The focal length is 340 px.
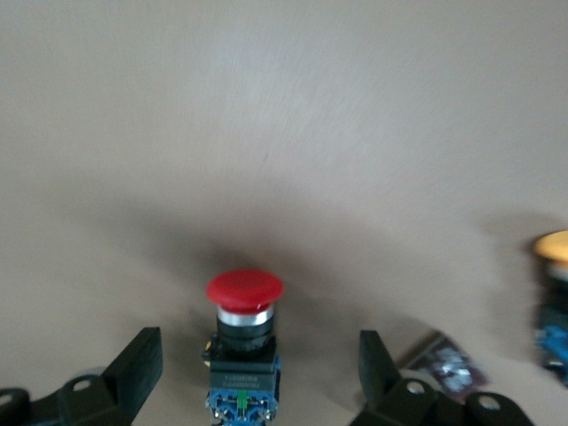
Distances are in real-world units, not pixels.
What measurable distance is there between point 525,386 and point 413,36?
203 mm

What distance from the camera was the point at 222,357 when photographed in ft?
0.551

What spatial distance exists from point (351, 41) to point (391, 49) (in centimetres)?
2.1

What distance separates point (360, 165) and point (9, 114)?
0.190 meters

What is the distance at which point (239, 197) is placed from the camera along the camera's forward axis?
18.6cm

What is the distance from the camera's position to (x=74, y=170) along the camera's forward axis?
186 mm

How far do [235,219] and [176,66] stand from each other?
0.086m

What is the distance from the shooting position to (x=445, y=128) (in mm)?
179

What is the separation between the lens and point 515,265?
186 mm

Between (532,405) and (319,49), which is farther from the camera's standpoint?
(532,405)

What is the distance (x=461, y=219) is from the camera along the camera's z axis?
18.4 cm

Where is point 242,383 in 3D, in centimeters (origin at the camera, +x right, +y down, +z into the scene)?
(-2.1, 8.3, 16.7)

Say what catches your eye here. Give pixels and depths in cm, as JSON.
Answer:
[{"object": "orange-capped button", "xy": [556, 293], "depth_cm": 17.6}, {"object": "small dark chip", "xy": [447, 365], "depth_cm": 17.1}]

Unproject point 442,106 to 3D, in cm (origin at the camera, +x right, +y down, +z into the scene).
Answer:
(8.1, -5.6, 17.7)

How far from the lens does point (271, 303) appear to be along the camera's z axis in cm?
17.0

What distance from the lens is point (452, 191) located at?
18.2 centimetres
